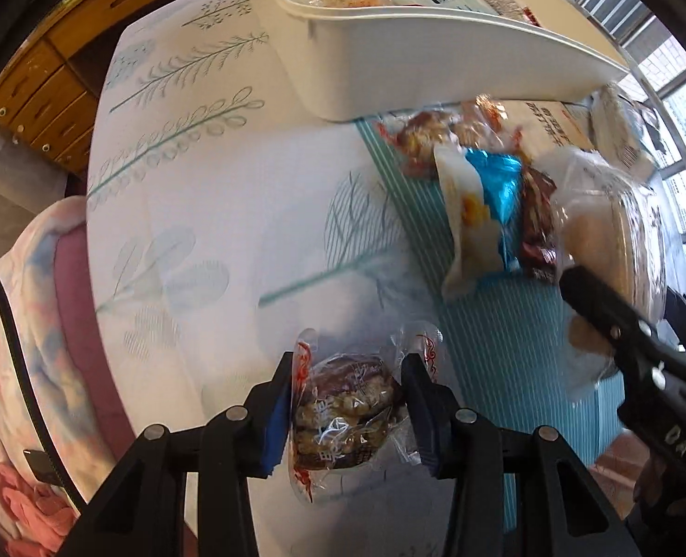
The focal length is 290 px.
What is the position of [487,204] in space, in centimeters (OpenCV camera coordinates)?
(6.9, -3.6, 12.2)

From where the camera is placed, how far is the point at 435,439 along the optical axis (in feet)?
0.22

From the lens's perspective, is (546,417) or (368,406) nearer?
(368,406)

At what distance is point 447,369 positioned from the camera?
0.14 metres

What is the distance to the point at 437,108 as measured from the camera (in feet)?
0.53

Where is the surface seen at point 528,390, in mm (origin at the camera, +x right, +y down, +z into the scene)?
(118, 70, 143)

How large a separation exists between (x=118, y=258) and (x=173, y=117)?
107mm

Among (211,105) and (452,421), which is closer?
(452,421)

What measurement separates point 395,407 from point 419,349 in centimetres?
4.9

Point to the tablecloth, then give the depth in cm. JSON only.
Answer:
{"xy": [201, 235], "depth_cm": 14.6}

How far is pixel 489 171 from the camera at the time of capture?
0.12 metres

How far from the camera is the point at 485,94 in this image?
154 mm

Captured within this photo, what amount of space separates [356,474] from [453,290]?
11.7 cm

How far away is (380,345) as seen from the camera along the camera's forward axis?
0.14 m

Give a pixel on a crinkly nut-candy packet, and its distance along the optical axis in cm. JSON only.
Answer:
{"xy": [345, 411], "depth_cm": 8.8}

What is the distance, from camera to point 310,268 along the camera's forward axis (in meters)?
0.15

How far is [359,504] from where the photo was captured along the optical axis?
129 mm

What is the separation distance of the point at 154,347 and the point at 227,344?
49 mm
